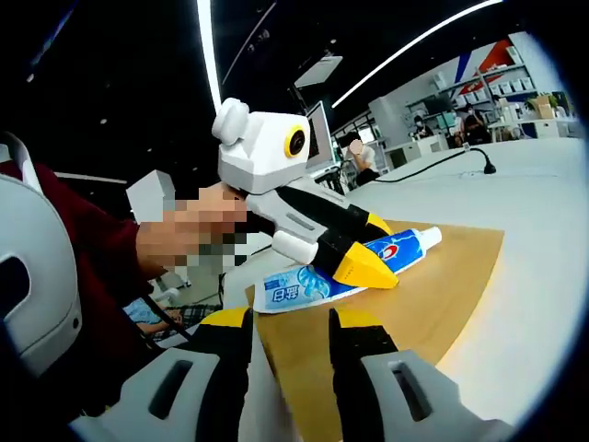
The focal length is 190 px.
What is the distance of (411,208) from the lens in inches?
12.96

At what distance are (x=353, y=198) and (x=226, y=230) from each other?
53.6 centimetres

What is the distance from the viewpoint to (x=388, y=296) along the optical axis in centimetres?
12.8

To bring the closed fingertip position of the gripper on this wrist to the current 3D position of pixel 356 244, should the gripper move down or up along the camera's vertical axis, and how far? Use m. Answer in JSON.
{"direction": "up", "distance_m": 0.039}

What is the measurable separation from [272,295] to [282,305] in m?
0.017

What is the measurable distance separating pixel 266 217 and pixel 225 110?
9.2 centimetres

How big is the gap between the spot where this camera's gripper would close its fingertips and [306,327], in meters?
0.027

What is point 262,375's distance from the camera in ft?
0.413

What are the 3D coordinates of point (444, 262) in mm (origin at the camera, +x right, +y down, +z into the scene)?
(128, 34, 123)

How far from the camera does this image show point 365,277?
0.421 feet

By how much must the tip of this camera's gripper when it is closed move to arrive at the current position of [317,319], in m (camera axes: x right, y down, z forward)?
(0.009, 0.022, 0.012)

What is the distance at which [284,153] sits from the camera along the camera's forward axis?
5.90 inches

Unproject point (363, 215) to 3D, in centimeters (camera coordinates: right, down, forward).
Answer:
(6.7, -0.6, 17.4)

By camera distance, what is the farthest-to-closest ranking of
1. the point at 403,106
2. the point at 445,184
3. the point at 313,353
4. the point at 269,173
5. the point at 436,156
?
the point at 403,106 > the point at 436,156 > the point at 445,184 > the point at 269,173 > the point at 313,353

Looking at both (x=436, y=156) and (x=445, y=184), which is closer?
(x=445, y=184)

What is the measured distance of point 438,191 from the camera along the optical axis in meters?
0.341

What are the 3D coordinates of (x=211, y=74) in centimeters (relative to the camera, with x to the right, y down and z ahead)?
(-101.7, -186.6, 177.1)

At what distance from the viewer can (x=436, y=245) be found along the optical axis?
150 millimetres

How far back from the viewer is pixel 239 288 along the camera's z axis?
319 mm

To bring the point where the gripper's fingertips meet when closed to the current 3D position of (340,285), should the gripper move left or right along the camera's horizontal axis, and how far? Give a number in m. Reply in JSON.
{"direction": "right", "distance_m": 0.029}

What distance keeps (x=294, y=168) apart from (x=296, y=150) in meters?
0.020

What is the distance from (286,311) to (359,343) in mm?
104

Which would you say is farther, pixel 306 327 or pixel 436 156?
pixel 436 156

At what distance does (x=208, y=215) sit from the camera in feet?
0.531

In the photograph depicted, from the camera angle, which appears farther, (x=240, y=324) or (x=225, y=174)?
(x=225, y=174)

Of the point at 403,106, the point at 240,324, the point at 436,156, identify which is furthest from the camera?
the point at 403,106

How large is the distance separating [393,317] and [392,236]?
72 millimetres
